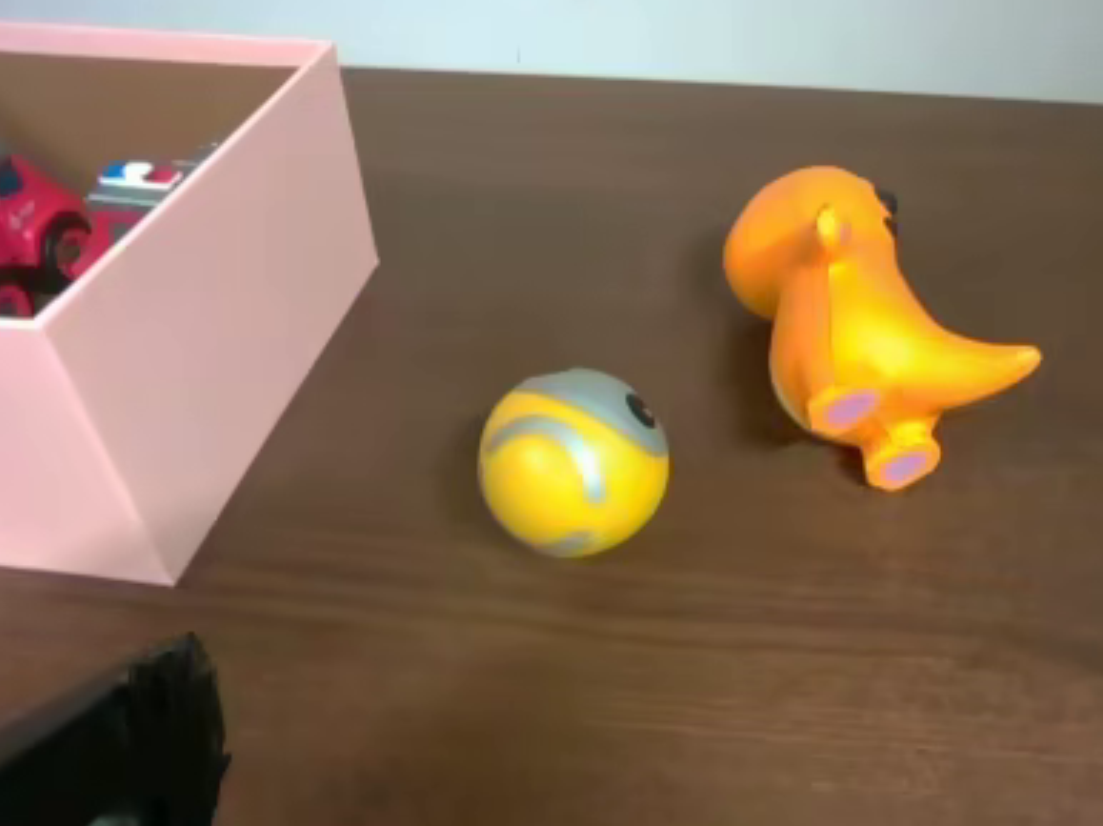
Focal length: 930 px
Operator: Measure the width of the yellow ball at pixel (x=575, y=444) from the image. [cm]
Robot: 5.4 cm
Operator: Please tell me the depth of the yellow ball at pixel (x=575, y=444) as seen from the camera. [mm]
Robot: 262 mm
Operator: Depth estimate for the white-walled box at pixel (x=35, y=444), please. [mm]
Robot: 247 mm
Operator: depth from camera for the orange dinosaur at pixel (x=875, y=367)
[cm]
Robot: 29.1 cm
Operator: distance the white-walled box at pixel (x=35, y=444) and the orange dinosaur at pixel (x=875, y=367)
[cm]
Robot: 24.0 cm
